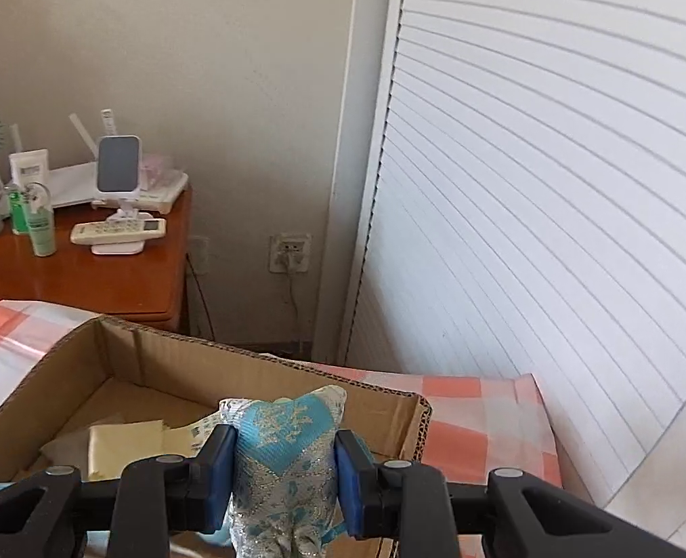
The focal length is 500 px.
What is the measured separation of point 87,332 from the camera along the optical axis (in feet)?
1.098

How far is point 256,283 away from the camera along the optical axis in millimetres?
1064

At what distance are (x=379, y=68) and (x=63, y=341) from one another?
2.373 ft

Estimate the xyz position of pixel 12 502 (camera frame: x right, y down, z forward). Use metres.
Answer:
(-0.056, 0.038, 0.067)

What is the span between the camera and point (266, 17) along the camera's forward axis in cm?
77.9

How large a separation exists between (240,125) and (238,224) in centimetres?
20.3

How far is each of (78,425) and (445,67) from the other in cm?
58.6

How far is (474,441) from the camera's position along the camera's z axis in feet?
1.218

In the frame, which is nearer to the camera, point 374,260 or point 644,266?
point 644,266

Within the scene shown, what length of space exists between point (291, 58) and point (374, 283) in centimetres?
43.5

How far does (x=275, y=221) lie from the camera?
3.275 ft

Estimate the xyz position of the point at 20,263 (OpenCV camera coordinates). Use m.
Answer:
(-0.448, -0.031, 0.604)

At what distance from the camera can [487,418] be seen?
15.71 inches

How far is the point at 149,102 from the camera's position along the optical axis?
80.9 cm

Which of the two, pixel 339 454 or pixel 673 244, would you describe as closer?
pixel 339 454

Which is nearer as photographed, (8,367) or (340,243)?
(8,367)

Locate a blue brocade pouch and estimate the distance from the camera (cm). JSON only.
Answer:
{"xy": [286, 468], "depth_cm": 11.8}

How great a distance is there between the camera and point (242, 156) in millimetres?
906
